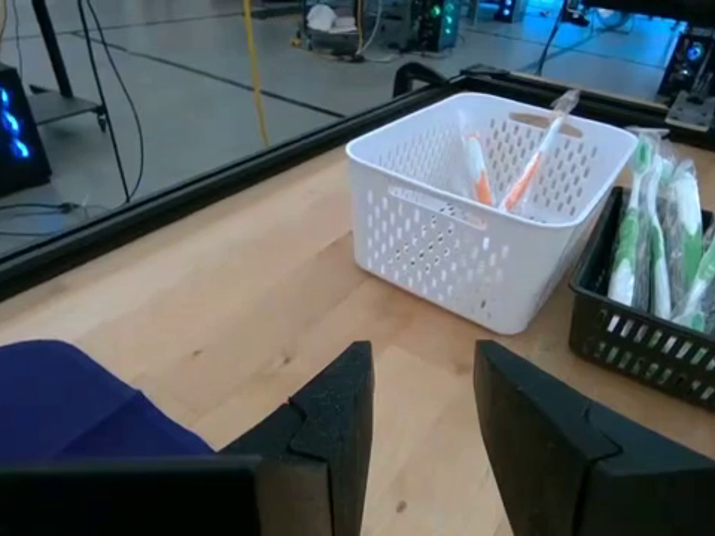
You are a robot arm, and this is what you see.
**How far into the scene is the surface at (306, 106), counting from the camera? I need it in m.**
Roughly 3.293 m from the viewpoint.

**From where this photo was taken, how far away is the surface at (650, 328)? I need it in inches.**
I'd say 9.2 in.

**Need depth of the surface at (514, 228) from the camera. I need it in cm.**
Maybe 24.0 cm.

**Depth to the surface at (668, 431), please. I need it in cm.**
That's 24.0 cm.

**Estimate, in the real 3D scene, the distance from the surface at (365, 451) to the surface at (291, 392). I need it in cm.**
That's roughly 17.1 cm.

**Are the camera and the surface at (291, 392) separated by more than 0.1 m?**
Yes.

